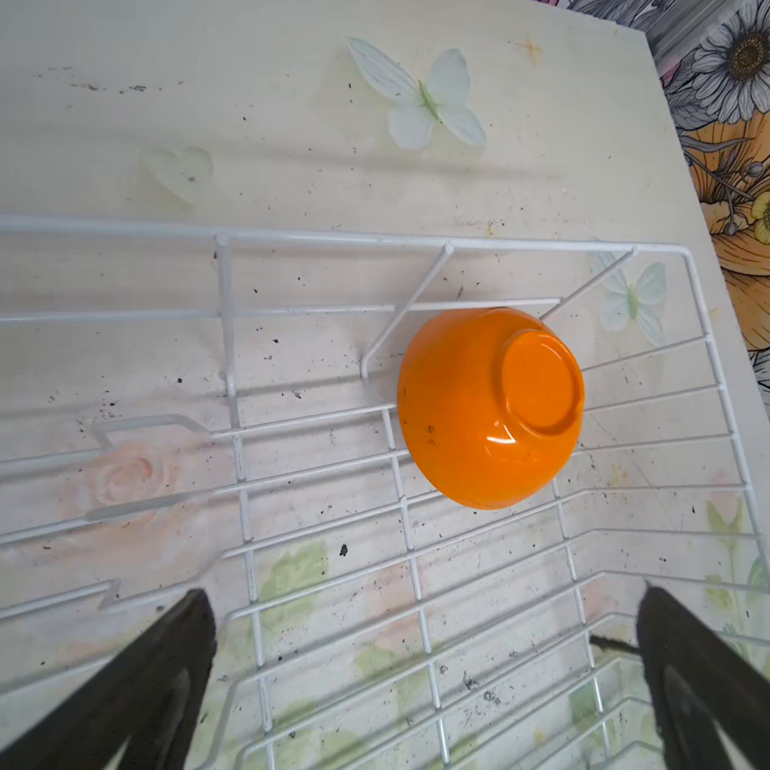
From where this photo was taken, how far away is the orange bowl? around 21.7 cm
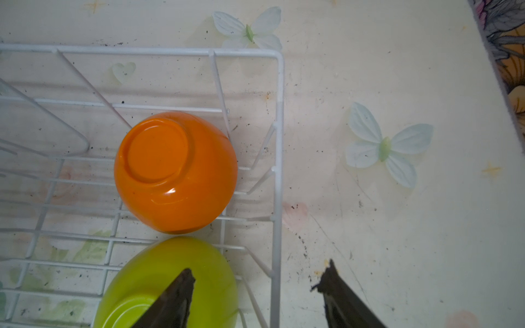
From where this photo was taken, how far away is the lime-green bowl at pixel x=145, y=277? around 12.8 cm
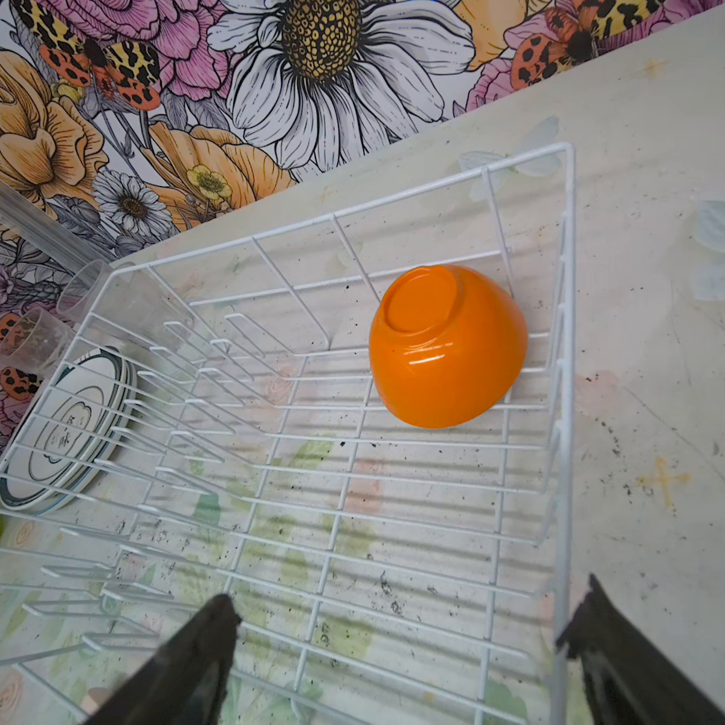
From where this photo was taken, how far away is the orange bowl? around 24.4 cm
